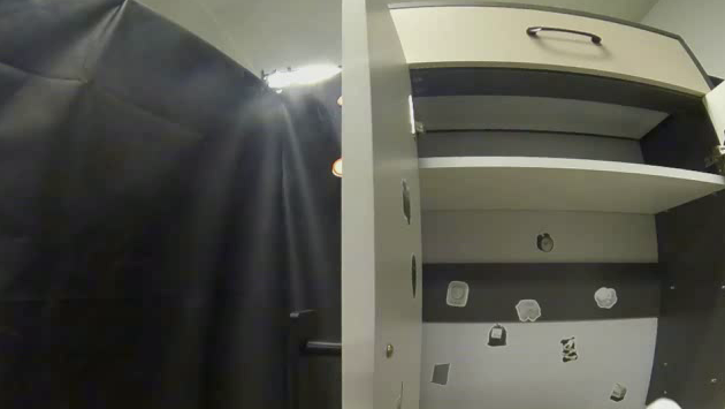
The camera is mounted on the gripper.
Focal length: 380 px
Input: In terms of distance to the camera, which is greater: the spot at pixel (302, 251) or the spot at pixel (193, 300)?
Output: It's the spot at pixel (302, 251).
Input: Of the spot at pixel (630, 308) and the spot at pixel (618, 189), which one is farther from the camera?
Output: The spot at pixel (630, 308) is the farther one.
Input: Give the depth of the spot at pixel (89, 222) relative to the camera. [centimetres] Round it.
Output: Roughly 49 centimetres from the viewpoint.
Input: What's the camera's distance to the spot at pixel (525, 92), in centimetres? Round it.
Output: Approximately 54 centimetres.
